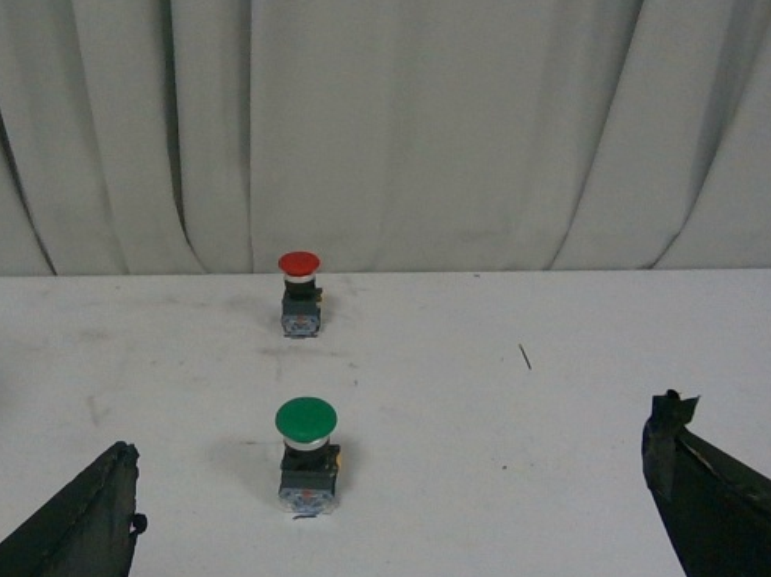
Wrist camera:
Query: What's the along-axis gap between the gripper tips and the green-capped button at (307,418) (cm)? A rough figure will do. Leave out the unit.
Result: 22
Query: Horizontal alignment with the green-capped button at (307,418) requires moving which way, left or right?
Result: left
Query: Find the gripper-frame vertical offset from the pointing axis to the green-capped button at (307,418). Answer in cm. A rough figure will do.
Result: 19 down
